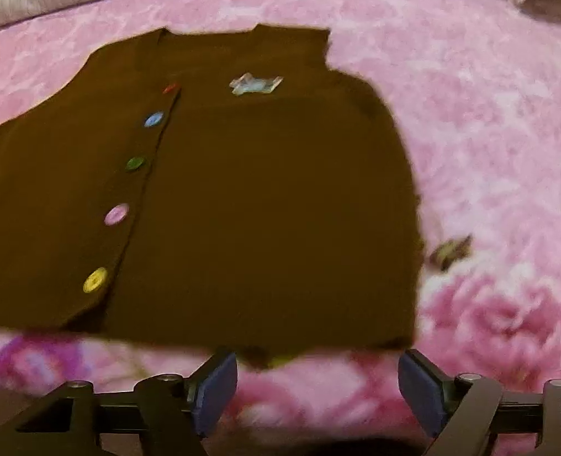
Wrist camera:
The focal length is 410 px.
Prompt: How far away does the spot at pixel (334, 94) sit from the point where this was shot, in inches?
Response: The spot at pixel (334, 94) has a depth from the camera of 15.1 inches.

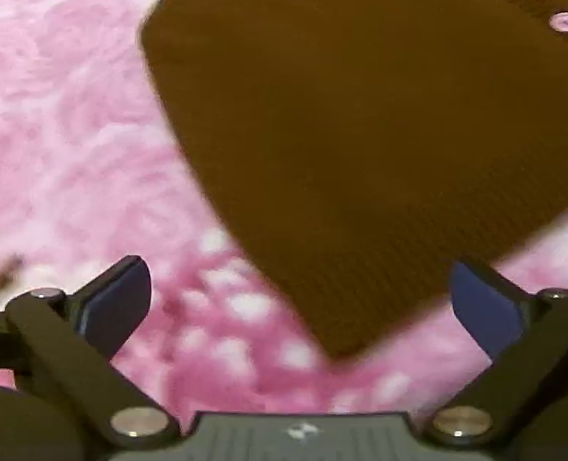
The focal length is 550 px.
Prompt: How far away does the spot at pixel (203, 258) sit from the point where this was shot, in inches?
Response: The spot at pixel (203, 258) has a depth from the camera of 10.1 inches.

